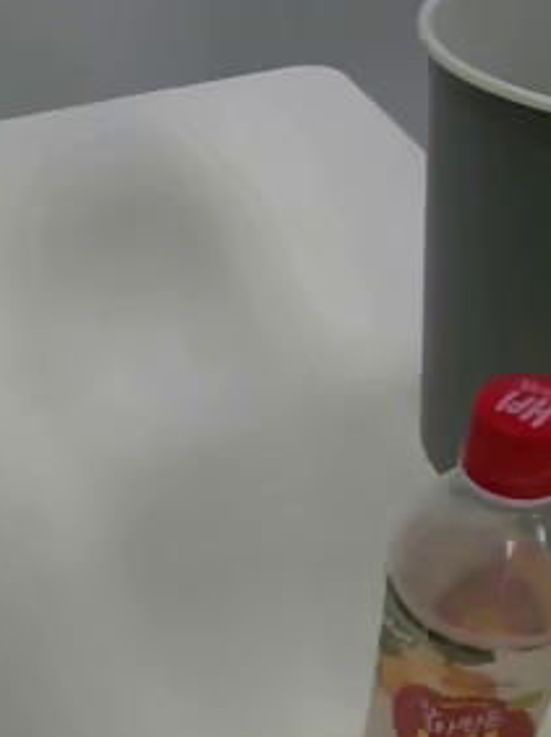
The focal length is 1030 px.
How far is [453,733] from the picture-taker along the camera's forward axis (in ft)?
1.13

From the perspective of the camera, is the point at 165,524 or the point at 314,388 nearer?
the point at 165,524

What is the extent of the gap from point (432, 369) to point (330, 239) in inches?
9.98

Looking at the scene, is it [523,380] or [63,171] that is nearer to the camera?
[523,380]

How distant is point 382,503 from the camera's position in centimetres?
57.2

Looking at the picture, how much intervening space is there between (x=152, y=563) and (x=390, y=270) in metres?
0.32

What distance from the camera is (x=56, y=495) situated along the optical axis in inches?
22.57

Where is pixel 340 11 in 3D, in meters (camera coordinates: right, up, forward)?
(0.107, 0.628, 2.008)

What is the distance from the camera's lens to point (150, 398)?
648 mm

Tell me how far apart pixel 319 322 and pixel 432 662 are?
0.40m

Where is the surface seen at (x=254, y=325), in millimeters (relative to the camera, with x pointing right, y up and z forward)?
(-15, 27, 712)

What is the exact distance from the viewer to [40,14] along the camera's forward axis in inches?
69.66

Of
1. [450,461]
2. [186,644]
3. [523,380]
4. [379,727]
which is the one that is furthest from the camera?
[450,461]

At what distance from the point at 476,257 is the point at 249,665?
212 millimetres

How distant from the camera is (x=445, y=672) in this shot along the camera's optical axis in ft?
1.07

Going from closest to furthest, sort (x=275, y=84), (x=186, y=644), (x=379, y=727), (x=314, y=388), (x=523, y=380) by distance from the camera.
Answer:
(x=523, y=380) → (x=379, y=727) → (x=186, y=644) → (x=314, y=388) → (x=275, y=84)

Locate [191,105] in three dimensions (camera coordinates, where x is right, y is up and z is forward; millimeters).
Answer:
(-80, 239, 1003)

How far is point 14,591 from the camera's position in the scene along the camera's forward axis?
51.2cm

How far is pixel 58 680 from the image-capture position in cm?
46.7

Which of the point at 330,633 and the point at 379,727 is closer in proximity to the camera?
the point at 379,727

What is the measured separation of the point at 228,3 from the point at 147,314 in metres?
1.32

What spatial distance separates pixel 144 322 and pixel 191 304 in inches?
1.48

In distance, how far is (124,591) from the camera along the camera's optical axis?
0.52 meters
